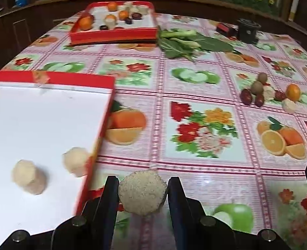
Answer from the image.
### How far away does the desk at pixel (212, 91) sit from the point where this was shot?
around 31.4cm

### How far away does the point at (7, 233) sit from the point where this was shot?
around 13.1cm

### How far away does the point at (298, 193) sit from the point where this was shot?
around 19.0cm

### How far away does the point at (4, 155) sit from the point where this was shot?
around 18.8cm

